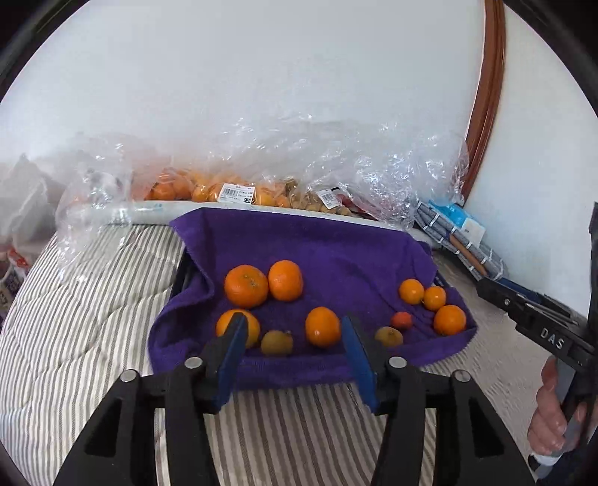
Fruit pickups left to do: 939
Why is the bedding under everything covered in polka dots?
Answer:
The bedding actually has stripes, not polka dots.
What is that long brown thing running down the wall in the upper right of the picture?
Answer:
It's a brown strip that looks like wooden trim or part of a frame.
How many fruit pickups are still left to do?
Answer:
There are 939 fruit pickups left to do.
What's the range from the camera to pixel (191, 123)?
Answer:
~0.334 m.
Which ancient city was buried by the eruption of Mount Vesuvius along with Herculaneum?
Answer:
Pompeii was buried along with Herculaneum in AD 79.
Please report the distance between the lens and pixel (250, 298).
Answer:
~0.197 m.
Find the depth of the purple towel at pixel (329, 247).
Answer:
~0.313 m.
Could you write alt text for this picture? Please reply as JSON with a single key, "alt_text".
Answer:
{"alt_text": "A gripper with two dark fingers reaches toward assorted fruit on a purple cloth, with clear plastic bags behind it."}
Tell me: the small red fruit at pixel (402, 320) or the brownish kiwi at pixel (277, 343), which is nearer the camera?
Answer:
The brownish kiwi.
